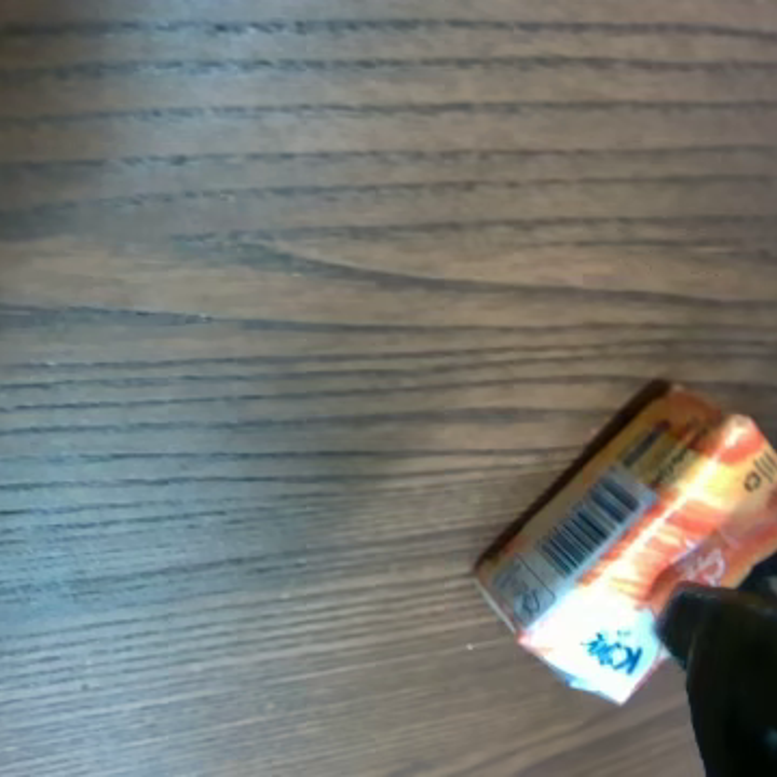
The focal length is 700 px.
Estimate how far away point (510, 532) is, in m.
0.186
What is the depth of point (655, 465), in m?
0.170
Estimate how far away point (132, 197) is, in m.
0.119
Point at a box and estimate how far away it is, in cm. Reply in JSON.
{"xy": [678, 506], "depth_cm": 16.4}
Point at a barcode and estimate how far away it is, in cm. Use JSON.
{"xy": [616, 499], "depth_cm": 17.2}
